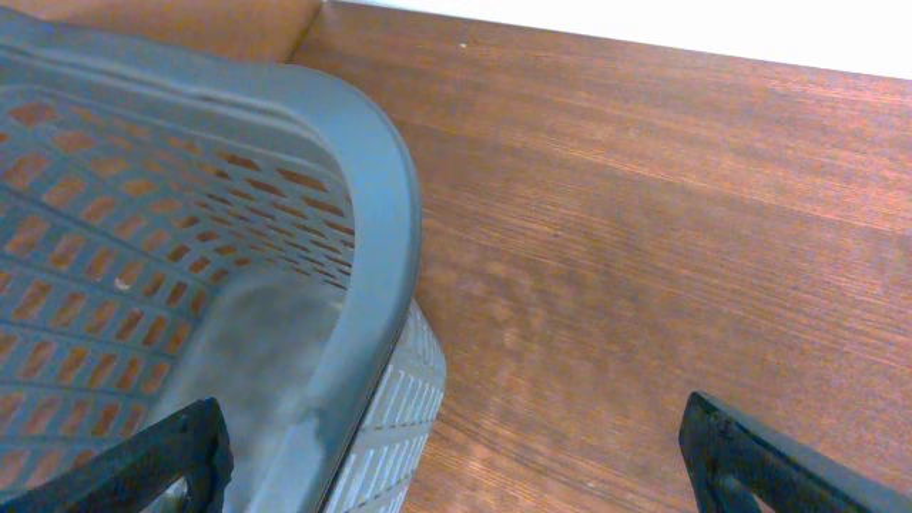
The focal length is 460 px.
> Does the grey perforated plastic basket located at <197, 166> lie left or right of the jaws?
left
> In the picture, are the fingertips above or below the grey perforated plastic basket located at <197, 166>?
below
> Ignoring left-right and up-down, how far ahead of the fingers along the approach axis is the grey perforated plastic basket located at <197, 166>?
6.7 in
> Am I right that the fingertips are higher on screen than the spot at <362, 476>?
yes
